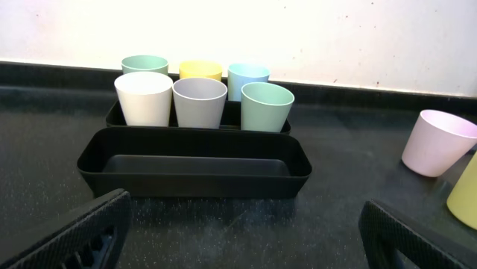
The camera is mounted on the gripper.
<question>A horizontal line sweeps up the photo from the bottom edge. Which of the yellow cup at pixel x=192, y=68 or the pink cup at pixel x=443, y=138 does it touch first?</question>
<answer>the pink cup</answer>
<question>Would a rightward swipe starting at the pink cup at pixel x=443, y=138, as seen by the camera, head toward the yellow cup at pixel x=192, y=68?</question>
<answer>no</answer>
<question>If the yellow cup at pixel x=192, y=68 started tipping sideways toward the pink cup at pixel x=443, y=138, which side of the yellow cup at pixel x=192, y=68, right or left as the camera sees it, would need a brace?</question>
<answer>right</answer>
